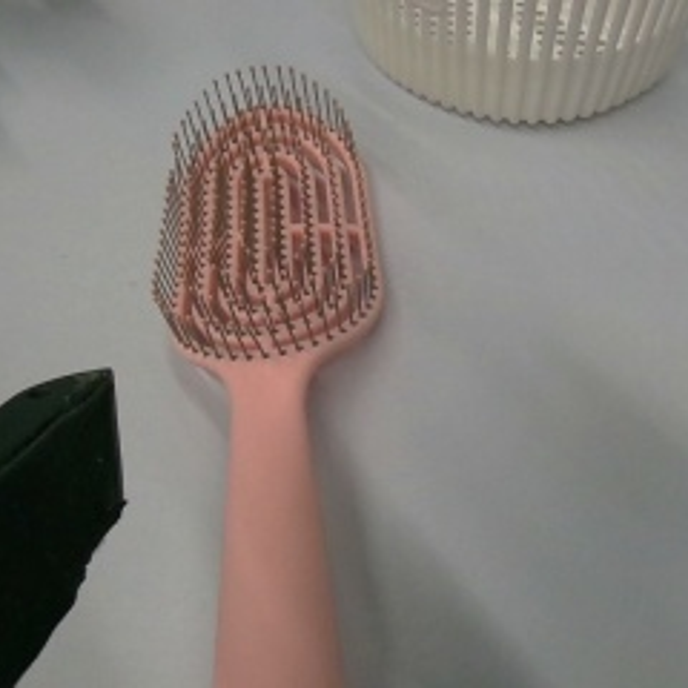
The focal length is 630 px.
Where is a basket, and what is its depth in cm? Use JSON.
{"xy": [523, 50], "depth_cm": 22.1}
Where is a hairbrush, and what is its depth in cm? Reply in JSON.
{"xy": [270, 245], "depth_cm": 21.2}
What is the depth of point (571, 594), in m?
0.15
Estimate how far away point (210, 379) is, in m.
0.20
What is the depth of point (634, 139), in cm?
24.4
